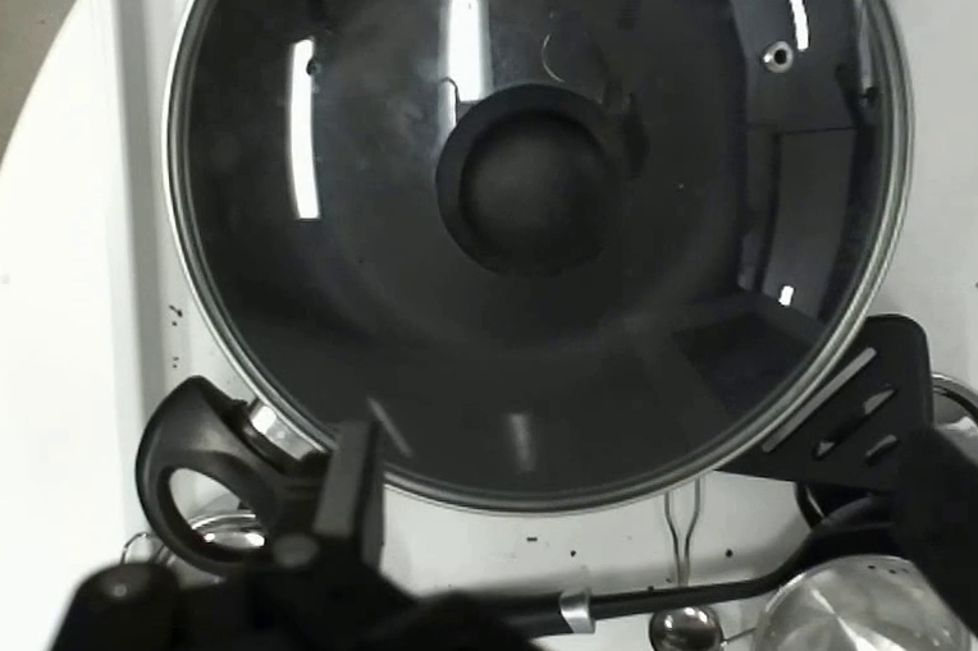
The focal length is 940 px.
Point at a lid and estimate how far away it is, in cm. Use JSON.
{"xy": [540, 110], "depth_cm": 25.5}
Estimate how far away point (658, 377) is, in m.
0.362
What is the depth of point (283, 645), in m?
0.110
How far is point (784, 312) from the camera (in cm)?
33.5
